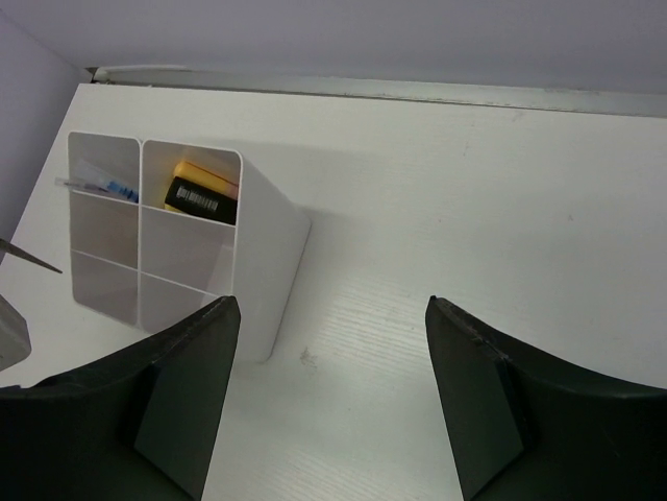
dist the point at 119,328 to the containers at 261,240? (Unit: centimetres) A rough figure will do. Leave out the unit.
24
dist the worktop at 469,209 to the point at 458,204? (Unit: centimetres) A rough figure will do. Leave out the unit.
1
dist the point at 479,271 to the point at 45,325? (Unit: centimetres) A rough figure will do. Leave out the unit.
50
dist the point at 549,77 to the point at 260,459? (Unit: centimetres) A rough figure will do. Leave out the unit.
42
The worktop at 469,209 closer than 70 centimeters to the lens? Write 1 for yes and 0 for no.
1
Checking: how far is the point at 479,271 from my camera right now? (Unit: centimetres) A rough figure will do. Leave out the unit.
33
